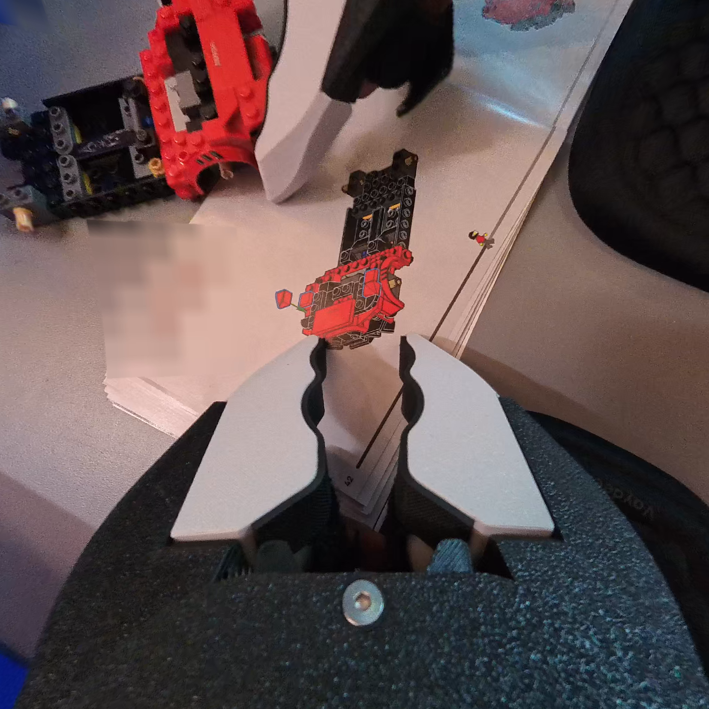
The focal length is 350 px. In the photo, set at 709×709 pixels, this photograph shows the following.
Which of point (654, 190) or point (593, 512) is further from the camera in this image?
point (654, 190)

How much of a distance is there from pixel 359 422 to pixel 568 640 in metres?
0.10

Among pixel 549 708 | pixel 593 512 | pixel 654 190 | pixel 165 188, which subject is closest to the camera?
pixel 549 708

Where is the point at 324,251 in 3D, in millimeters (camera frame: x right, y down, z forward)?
(-13, -46, 155)

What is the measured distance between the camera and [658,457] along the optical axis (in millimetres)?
136

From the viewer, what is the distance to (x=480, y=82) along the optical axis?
0.535 ft

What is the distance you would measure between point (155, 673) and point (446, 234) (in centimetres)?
15.9

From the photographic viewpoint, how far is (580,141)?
15.0 centimetres

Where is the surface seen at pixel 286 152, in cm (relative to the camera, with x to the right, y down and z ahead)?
(-2.5, -7.4, 13.0)

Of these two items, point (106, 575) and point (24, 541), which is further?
point (24, 541)

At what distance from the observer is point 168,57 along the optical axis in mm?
148

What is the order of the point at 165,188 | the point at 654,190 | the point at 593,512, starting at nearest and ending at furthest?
the point at 593,512
the point at 654,190
the point at 165,188

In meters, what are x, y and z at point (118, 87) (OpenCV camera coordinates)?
(-0.105, -0.119, 0.161)

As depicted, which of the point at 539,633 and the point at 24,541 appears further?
the point at 24,541

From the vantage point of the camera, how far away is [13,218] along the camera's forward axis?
0.514ft

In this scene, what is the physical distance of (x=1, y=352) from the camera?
6.15 inches

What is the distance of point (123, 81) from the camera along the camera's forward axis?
0.16 m

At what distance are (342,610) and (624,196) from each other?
0.570ft

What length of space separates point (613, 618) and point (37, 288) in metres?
0.22

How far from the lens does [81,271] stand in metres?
0.16

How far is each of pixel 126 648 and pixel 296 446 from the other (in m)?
0.04

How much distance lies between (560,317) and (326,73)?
12.5 centimetres

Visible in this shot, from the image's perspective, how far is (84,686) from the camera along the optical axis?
43mm
